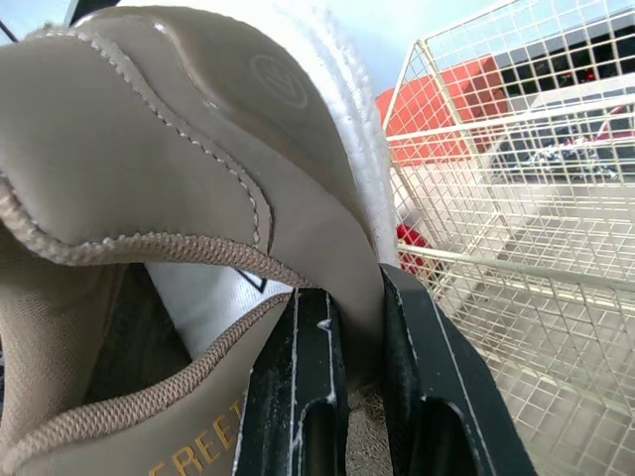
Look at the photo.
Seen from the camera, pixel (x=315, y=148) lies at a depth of 76 millimetres.
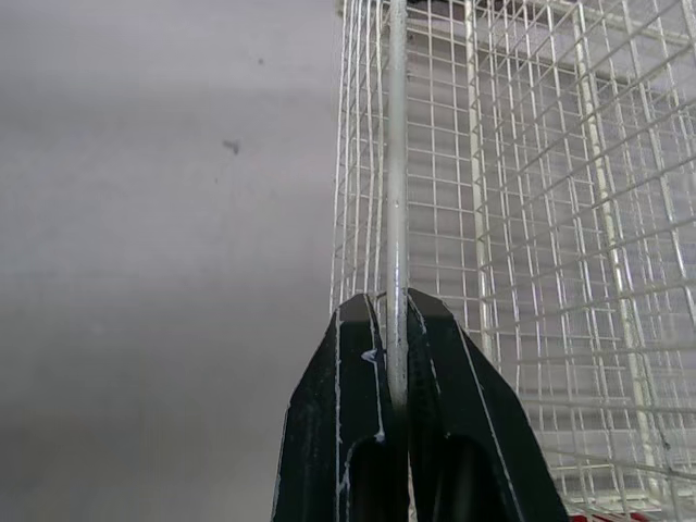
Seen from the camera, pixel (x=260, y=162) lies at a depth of 183 millimetres.
